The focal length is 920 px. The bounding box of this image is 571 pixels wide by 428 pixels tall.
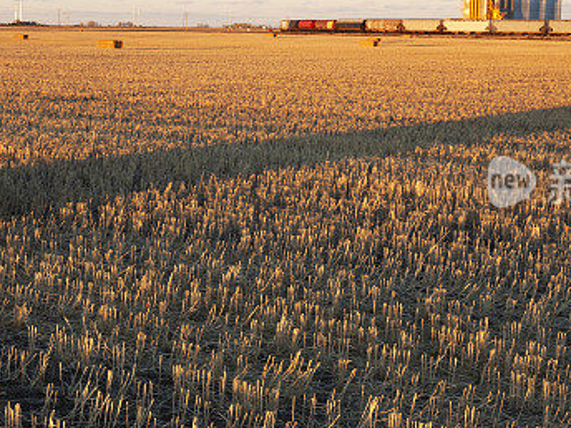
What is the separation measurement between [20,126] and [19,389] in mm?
12655

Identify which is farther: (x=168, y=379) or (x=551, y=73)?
(x=551, y=73)

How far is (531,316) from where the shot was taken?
279 inches

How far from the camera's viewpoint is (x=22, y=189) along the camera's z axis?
11.0 m

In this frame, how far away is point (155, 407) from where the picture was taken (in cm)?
518

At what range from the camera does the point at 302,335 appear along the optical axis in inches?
251

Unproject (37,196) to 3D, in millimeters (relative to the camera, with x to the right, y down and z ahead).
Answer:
(-2935, -204, 10692)

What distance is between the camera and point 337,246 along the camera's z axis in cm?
905

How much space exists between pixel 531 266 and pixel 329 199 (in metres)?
3.11

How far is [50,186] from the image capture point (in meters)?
11.4

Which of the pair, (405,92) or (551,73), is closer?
(405,92)

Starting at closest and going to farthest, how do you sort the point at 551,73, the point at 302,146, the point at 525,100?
the point at 302,146 → the point at 525,100 → the point at 551,73

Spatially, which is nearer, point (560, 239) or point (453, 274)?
point (453, 274)

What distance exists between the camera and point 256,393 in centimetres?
526

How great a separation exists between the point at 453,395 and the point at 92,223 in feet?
16.8

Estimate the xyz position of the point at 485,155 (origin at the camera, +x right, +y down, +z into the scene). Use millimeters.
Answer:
(3200, -961, 15284)

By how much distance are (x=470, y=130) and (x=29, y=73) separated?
20.4 metres

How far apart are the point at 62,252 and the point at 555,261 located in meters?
4.57

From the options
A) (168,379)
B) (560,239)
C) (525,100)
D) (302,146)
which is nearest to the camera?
(168,379)

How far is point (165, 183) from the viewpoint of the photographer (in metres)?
12.2

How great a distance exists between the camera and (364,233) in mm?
9471

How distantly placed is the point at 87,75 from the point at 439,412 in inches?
1187

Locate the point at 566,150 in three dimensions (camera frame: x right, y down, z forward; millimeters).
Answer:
(4762, -1103, 16289)
